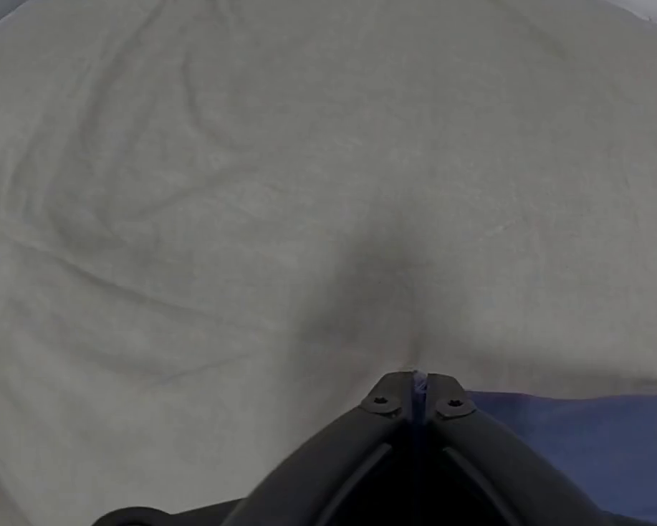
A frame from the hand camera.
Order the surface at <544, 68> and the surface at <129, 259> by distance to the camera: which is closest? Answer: The surface at <129, 259> is in front.
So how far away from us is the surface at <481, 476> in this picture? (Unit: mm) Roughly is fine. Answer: Approximately 67 mm.
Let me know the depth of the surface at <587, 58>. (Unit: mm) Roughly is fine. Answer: Around 418 mm.
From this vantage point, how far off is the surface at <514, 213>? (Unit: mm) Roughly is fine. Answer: Around 283 mm.
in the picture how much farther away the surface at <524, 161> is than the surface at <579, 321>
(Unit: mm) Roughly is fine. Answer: 75 mm.
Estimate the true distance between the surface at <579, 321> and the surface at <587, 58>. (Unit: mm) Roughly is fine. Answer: Around 406 mm, point to point.
